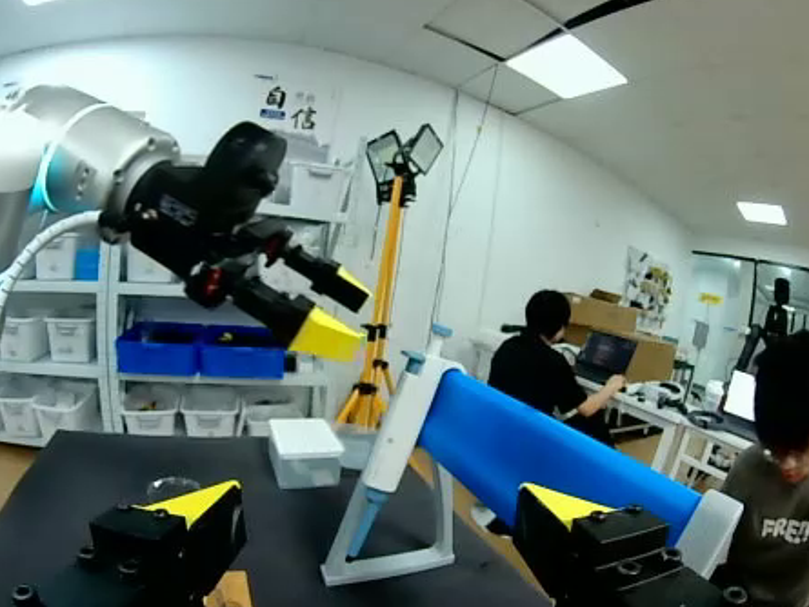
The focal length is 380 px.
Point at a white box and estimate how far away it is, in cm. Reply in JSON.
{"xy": [304, 446], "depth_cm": 57.5}
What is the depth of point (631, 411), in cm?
142.6
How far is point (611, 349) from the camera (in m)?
1.871
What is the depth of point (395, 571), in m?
0.400
